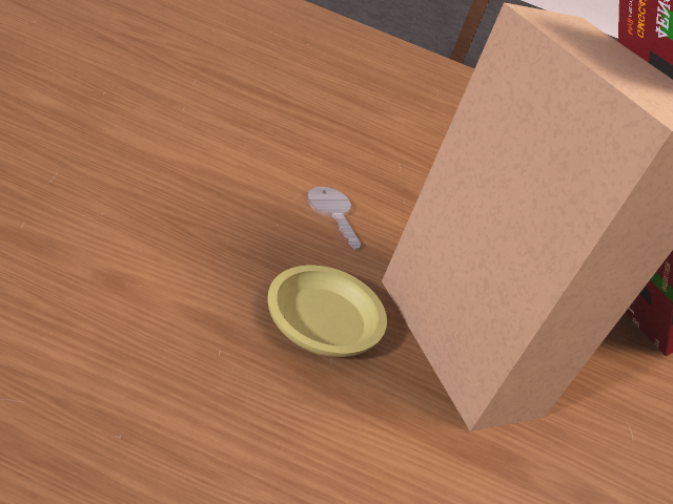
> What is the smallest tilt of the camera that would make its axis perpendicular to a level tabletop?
54°.
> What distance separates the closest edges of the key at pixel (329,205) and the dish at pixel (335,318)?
3 centimetres.
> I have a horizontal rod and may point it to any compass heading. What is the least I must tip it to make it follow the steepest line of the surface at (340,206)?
0°.
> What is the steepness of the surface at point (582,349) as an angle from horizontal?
90°.
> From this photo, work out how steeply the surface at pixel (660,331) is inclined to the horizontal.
54°.
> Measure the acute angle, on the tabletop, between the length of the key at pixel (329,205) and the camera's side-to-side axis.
51°.
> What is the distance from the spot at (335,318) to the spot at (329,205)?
9 centimetres.
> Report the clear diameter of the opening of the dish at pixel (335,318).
5 centimetres.
